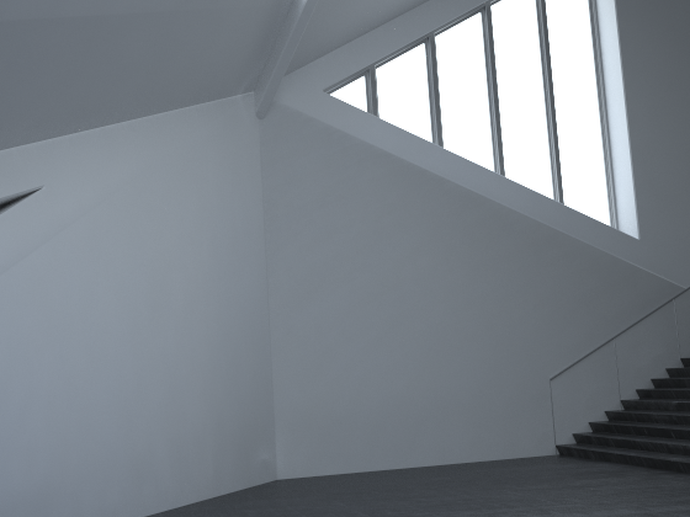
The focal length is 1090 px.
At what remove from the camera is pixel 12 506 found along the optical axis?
33.5 feet

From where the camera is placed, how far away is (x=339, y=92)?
18.6 metres

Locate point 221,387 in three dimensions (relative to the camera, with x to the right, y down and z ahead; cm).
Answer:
(-170, 176, 1492)

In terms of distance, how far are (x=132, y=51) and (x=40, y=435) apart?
4.36 metres

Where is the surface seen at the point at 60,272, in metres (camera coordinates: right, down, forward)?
(-3.00, 0.15, 11.34)

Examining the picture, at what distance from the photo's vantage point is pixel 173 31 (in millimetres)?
12665

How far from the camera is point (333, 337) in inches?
681

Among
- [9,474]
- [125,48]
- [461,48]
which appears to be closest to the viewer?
[9,474]

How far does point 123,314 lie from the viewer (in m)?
12.5

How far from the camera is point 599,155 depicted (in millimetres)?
21270

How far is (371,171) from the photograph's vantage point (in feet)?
59.1

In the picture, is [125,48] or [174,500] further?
[174,500]

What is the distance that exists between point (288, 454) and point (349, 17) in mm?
6926

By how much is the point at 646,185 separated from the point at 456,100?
4.02 metres

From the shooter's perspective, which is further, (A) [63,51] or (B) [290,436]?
(B) [290,436]

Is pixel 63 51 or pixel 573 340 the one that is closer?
pixel 63 51

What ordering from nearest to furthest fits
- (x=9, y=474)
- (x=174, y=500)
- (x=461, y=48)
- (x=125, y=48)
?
(x=9, y=474)
(x=125, y=48)
(x=174, y=500)
(x=461, y=48)

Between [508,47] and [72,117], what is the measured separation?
426 inches

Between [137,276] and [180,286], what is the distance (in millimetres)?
1141

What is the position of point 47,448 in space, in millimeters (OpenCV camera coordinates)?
(-2992, 1921, 10838)

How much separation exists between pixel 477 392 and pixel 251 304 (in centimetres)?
450

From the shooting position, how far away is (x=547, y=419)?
19134mm

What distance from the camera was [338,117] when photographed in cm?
1784
